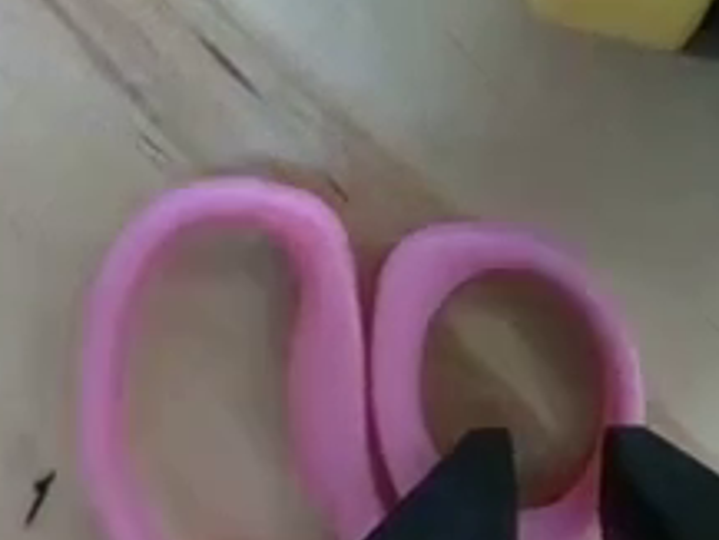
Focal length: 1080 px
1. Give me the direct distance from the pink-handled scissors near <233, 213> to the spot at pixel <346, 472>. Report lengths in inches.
1.2
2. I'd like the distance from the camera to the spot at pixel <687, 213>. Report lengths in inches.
4.3
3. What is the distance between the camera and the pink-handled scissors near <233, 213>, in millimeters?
112
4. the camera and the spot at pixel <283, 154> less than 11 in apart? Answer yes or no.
yes
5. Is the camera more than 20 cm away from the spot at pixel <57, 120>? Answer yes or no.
no
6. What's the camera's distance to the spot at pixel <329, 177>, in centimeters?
11.2
